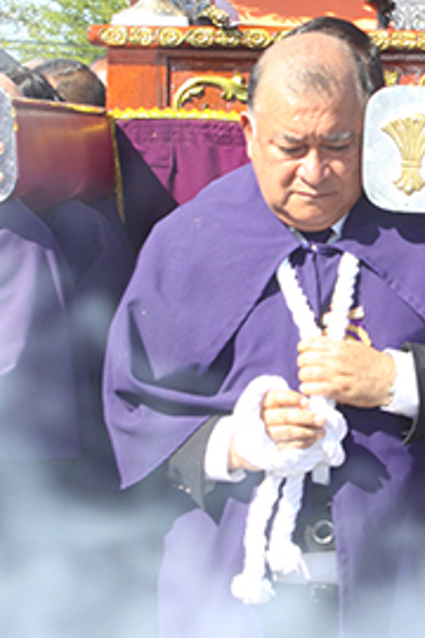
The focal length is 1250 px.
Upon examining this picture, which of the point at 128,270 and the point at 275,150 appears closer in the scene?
the point at 275,150

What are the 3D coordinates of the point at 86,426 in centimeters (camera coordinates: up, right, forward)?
(-23, -27, 276)

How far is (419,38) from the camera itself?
391 centimetres

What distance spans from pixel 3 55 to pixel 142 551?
2.12 meters

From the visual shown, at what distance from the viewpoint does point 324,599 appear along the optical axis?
257 cm

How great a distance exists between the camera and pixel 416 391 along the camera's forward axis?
237 cm

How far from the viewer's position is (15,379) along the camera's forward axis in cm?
258

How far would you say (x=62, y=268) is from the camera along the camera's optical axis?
9.01 ft

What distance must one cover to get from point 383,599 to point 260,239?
0.76 m

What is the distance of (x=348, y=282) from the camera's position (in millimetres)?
2488

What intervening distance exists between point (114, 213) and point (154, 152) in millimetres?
242

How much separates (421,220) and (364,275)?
163mm

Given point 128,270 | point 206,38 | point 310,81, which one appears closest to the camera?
point 310,81

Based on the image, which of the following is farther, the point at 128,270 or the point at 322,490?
the point at 128,270

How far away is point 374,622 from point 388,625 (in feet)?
0.10

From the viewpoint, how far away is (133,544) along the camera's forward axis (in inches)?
118

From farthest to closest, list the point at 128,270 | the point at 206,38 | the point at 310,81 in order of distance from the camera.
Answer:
the point at 206,38 → the point at 128,270 → the point at 310,81

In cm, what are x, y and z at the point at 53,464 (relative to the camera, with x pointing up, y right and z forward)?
(-32, -34, 279)

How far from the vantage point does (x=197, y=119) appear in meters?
3.33

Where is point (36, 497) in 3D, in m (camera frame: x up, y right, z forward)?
(-0.39, -0.38, 2.82)

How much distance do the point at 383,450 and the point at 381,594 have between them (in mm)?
289

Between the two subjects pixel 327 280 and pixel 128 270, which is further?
pixel 128 270

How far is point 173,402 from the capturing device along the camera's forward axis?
100 inches
